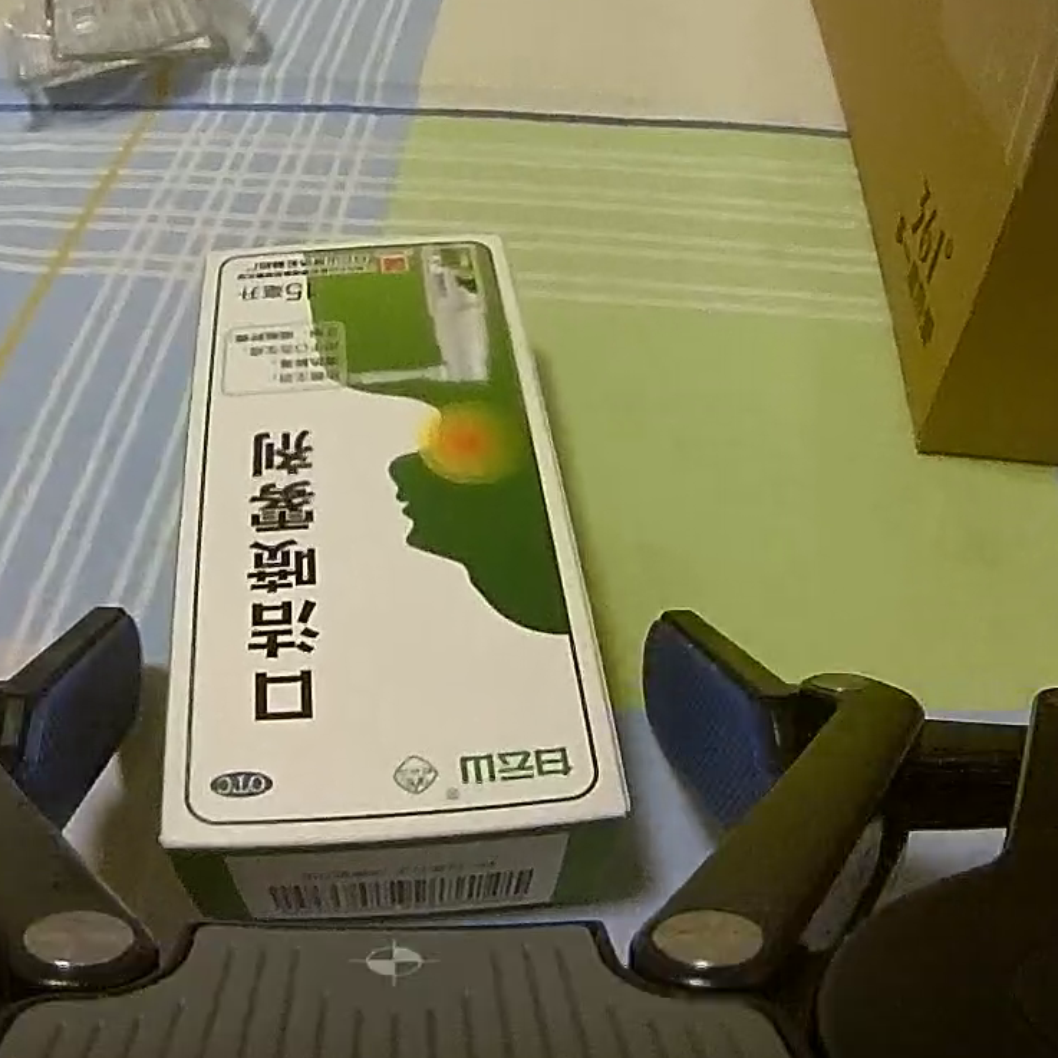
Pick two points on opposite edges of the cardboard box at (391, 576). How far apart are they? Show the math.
Actual size ≈ 4.8 cm
Opposite edges: (178, 586), (578, 568)
Apparent size = √((578 - 178)² + (586 - 568)²) = 400 px
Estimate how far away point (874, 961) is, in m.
0.052
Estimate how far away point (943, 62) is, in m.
0.184
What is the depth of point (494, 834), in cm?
10.6
